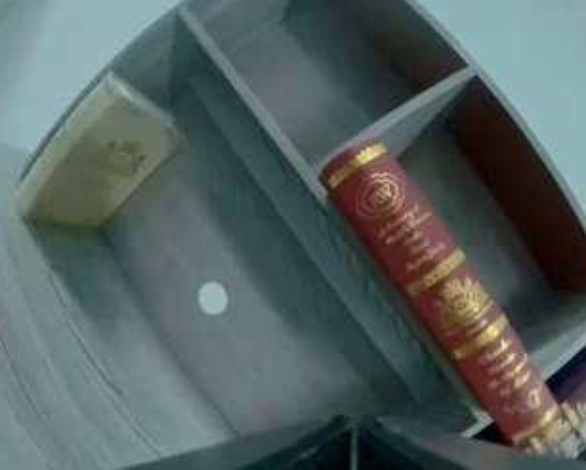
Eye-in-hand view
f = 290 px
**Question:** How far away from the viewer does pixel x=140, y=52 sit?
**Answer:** 14.4 inches

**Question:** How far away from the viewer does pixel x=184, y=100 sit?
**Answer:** 18.7 inches

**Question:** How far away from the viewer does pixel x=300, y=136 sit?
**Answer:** 16.7 inches

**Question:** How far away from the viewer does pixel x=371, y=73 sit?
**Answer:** 16.0 inches

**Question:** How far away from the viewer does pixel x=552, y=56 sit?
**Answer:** 13.2 inches

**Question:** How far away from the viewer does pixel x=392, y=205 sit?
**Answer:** 7.4 inches

